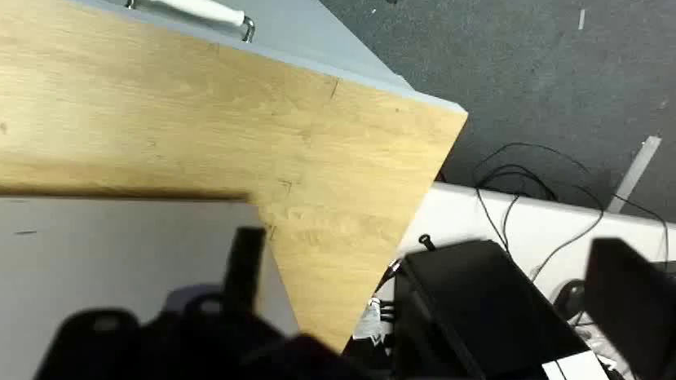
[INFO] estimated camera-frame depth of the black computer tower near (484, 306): 72.0 centimeters
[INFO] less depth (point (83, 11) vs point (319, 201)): point (83, 11)
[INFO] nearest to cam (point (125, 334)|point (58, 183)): point (125, 334)
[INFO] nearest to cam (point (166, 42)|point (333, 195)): point (166, 42)
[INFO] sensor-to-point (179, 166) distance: 50.8 centimeters
